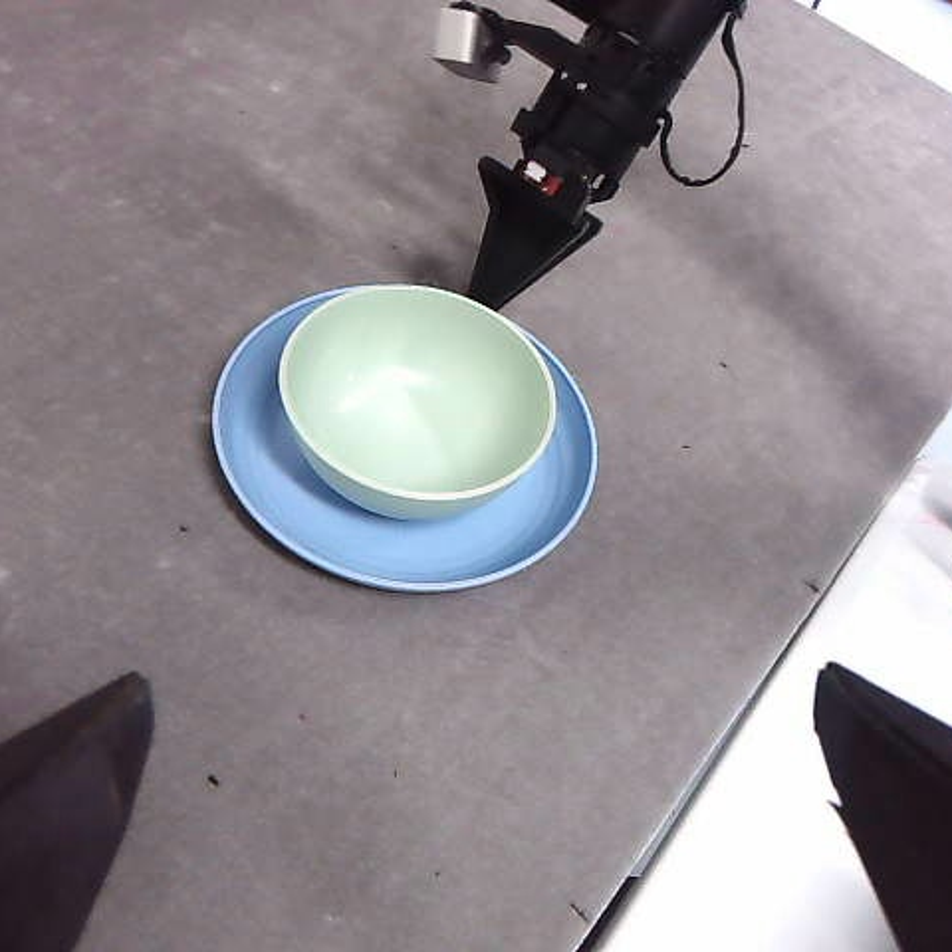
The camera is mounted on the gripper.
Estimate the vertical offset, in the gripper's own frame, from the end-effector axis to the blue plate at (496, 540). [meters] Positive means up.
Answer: -0.119
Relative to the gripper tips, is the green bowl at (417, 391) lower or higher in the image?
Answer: higher
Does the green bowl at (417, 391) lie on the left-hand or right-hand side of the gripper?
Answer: left
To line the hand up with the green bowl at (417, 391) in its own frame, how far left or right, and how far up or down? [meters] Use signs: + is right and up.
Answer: [-0.040, -0.060]
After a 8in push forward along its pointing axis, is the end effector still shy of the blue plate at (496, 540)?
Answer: yes
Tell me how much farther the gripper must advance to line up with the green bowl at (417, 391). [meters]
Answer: 0.384
